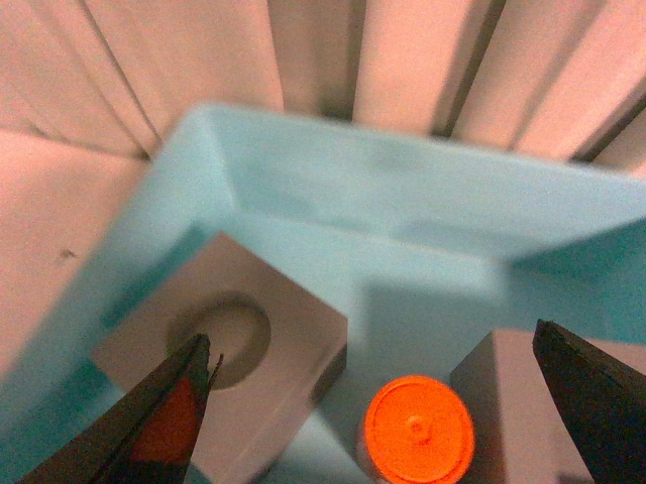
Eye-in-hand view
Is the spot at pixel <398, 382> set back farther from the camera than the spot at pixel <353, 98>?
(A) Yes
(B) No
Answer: (B)
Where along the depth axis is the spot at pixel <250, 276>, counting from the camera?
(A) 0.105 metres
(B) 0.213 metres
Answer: (B)
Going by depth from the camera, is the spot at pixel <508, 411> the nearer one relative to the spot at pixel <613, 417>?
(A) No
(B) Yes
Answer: (A)
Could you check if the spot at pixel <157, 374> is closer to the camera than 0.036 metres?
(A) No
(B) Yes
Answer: (A)
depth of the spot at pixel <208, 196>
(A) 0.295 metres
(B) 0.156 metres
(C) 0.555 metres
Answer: (A)
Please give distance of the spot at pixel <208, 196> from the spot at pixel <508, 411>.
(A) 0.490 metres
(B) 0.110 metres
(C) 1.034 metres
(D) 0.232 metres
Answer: (D)
